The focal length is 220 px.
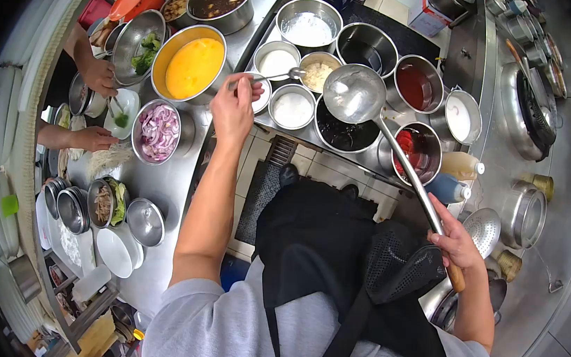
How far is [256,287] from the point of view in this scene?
0.228 m

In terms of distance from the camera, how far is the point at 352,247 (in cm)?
32.1

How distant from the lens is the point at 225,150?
13.07 inches

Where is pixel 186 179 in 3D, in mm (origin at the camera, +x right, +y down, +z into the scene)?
(-281, 1, 561)

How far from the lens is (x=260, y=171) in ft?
4.613

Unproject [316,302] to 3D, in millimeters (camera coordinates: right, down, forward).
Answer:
(35, 145, 220)

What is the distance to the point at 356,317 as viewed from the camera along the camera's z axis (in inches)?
6.86

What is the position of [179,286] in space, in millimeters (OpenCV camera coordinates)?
(-135, 131, 220)

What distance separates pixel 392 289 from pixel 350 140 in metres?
0.444

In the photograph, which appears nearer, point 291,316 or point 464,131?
point 291,316

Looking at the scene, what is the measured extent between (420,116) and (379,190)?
83.9 centimetres

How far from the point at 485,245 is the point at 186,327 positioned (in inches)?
41.92

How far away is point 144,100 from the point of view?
504 millimetres

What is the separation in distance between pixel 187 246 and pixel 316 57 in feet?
1.963

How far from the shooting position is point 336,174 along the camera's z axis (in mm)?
1374

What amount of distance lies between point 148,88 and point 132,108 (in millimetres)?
90

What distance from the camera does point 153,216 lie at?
0.578 m

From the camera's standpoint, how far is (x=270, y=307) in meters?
0.198

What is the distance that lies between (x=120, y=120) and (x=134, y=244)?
40.7 centimetres
